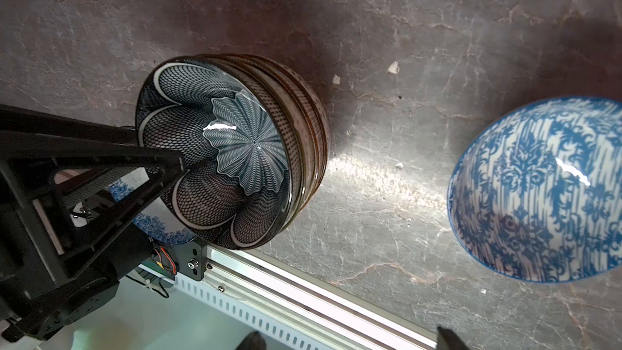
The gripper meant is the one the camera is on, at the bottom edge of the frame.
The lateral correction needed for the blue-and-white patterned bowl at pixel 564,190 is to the right.
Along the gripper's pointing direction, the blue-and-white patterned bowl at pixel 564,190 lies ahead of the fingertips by 122 mm.
